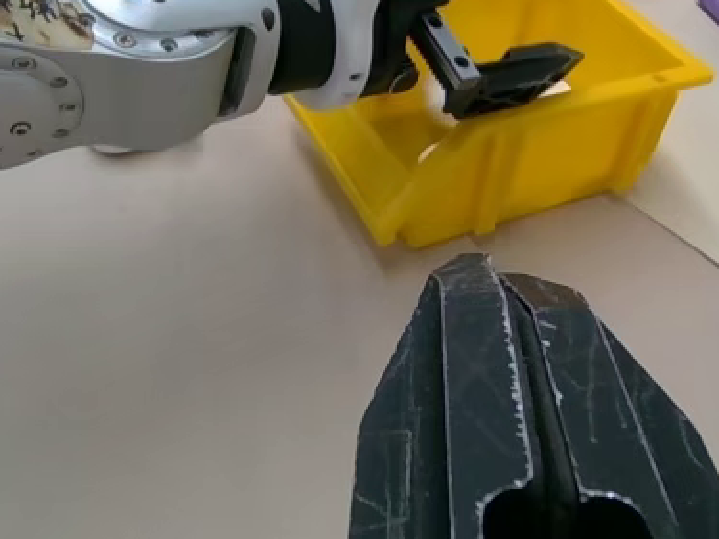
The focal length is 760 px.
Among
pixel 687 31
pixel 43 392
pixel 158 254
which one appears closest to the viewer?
pixel 43 392

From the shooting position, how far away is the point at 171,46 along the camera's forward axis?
0.237m

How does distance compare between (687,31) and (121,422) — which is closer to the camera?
(121,422)

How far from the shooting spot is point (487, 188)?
33.0 centimetres

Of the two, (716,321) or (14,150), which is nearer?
(14,150)

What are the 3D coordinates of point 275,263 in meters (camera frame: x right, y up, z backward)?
(-0.036, 0.003, -0.333)

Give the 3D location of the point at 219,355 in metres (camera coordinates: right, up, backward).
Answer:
(-0.053, -0.033, -0.299)

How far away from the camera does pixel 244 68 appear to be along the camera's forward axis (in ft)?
0.847

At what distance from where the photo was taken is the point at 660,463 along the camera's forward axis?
0.061 m

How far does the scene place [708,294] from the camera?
34.9cm

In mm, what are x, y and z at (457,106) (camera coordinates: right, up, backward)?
(38, 63, -286)

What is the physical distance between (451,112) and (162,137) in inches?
4.20

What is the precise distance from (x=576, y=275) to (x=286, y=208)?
139mm

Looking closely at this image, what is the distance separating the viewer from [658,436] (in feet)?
0.207

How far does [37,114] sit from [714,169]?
0.350 meters

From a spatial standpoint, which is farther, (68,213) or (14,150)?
(68,213)

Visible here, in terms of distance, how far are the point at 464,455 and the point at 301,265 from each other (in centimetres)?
27.7

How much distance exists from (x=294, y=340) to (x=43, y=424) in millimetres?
93

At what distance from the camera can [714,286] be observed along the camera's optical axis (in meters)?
0.352

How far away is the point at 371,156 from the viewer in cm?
32.9

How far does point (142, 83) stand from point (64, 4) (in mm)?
30

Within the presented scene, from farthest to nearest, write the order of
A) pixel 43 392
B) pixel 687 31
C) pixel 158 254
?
1. pixel 687 31
2. pixel 158 254
3. pixel 43 392

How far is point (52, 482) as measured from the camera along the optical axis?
0.260 m
